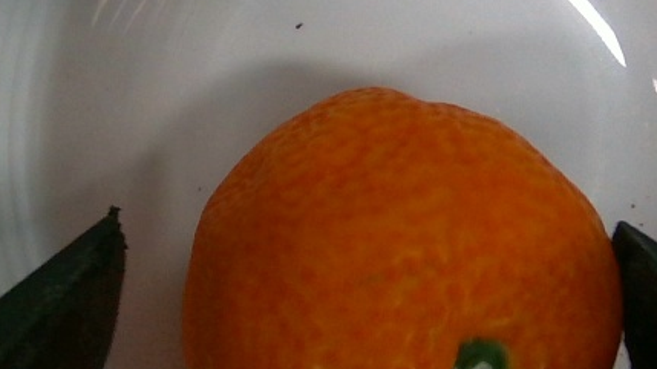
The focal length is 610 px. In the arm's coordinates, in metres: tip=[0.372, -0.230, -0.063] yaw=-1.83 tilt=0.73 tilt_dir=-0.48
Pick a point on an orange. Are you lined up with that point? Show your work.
Orange: pixel (406, 285)
Going straight down, the gripper lands at: (366, 242)
Offset right in the picture ~ -0.002 m
Offset up in the picture ~ -0.006 m
Picture right, in the arm's axes = (cos(yaw), sin(yaw)) = (cos(-1.83), sin(-1.83)) = (-0.256, -0.967)
Picture up, in the arm's axes = (-sin(yaw), cos(yaw)) = (0.967, -0.256)
Move = offset right * picture right + offset up * picture up = -0.002 * (-0.256, -0.967) + (-0.006) * (0.967, -0.256) = (-0.005, 0.003) m
Goal = tip + move = (0.372, -0.230) + (-0.005, 0.003) = (0.367, -0.227) m
Distance to move = sqrt((-0.005)**2 + 0.003**2) = 0.006 m
Lined up (within 0.02 m)? 0.006 < 0.02, so yes
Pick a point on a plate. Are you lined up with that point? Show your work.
Plate: pixel (16, 31)
Going straight down, the gripper lands at: (366, 242)
Offset right in the picture ~ -0.060 m
Offset up in the picture ~ 0.035 m
Picture right, in the arm's axes = (cos(yaw), sin(yaw)) = (cos(-1.83), sin(-1.83)) = (-0.256, -0.967)
Picture up, in the arm's axes = (-sin(yaw), cos(yaw)) = (0.967, -0.256)
Move = offset right * picture right + offset up * picture up = -0.060 * (-0.256, -0.967) + 0.035 * (0.967, -0.256) = (0.049, 0.049) m
Goal = tip + move = (0.372, -0.230) + (0.049, 0.049) = (0.421, -0.181) m
Distance to move = sqrt(0.049**2 + 0.049**2) = 0.069 m
Lined up (within 0.02 m)? 0.069 >= 0.02, so no
